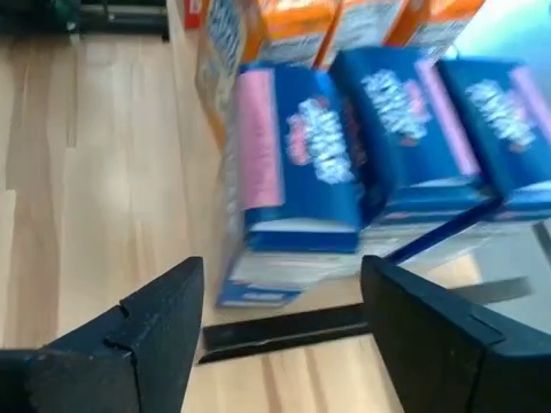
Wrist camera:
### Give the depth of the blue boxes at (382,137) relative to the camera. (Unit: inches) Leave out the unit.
5.4

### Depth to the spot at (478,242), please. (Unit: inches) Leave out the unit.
7.4

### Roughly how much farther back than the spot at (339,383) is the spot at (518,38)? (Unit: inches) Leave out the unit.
75.3

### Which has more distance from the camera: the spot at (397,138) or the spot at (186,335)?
spot at (397,138)

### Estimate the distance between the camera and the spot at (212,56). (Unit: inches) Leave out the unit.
8.9

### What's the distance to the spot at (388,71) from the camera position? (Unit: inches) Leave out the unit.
5.9

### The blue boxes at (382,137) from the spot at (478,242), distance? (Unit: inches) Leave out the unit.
3.5

